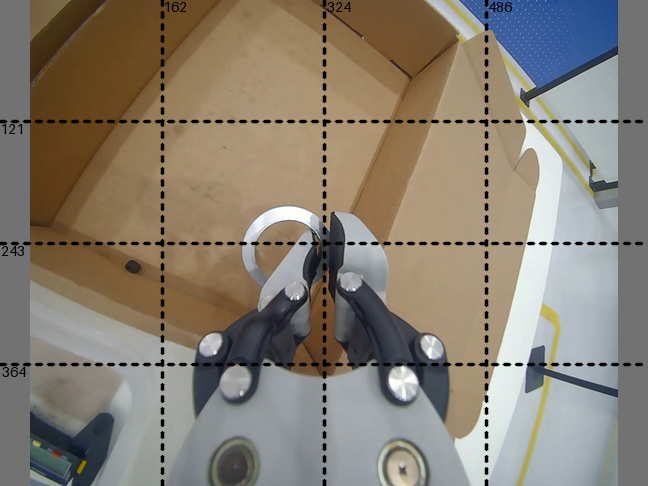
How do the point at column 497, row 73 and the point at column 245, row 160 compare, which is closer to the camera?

point at column 245, row 160

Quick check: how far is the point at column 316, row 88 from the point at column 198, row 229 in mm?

170

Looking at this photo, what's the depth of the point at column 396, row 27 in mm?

209

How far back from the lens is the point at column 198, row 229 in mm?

169

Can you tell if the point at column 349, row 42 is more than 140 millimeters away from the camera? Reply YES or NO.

YES

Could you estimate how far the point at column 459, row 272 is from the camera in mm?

217

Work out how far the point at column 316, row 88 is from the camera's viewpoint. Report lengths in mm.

210

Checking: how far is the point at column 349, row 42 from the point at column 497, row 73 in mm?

168

